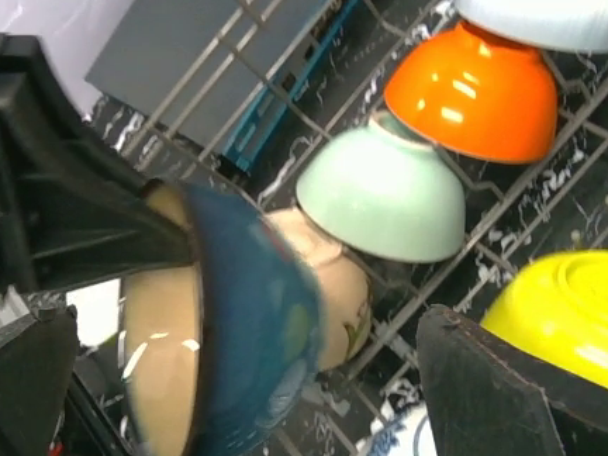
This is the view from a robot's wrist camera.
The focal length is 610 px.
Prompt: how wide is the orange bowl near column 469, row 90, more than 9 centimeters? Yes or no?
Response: no

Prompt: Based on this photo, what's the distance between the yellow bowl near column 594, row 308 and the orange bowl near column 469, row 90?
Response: about 16.0 centimeters

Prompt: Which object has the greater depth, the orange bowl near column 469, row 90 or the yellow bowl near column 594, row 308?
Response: the orange bowl

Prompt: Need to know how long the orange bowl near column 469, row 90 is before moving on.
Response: about 10.6 centimeters

